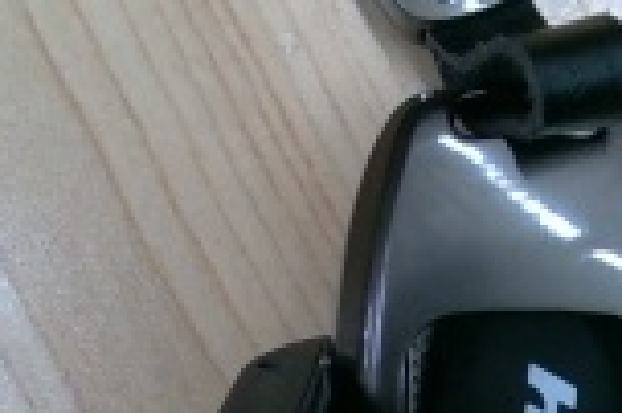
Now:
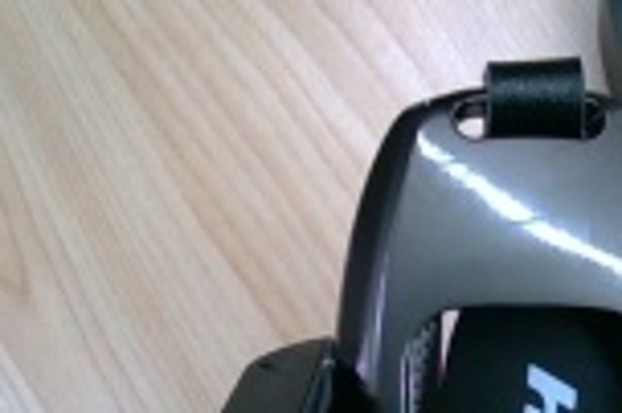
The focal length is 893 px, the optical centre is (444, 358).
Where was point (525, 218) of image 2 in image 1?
moved
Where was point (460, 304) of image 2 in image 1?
moved
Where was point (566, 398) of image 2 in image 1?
moved
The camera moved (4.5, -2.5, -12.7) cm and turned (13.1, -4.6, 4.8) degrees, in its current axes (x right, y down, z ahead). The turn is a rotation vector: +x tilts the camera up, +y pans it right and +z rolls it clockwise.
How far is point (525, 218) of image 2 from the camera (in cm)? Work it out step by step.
Same point in image 1: it moved, so can't triangulate
Depth ≈ 8.0 cm
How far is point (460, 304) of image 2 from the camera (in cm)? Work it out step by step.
Same point in image 1: it moved, so can't triangulate
Depth ≈ 8.0 cm
